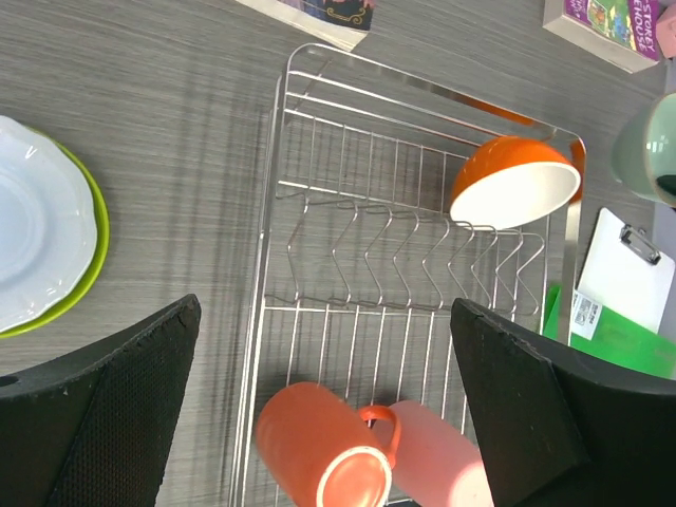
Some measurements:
Q1. If a person nudged the lime-green plate at x=102, y=223 into line with the gripper, toward which side of the image would they nudge it?
A1. right

Q2. Hey, is the white plate at x=33, y=243 more than 100 mm away from the gripper's fingertips if you measure in a straight line? Answer yes or no.
A2. Yes

Q3. How do I get the white plate at x=33, y=243 to the location of the pink cup at x=438, y=459? Answer in camera directions: left/right, up/down, forward/back. Answer in millimetres. Count right and down and forward as positive.
A3. +293, +172, +44

Q4. Tell me: does a rightward step of the gripper take it toward the orange mug at x=317, y=444? Answer yes or no.
A4. No

Q5. Please state whether the orange mug at x=317, y=444 is down or up from the white plate at x=33, y=243 in the image frame.
A5. down

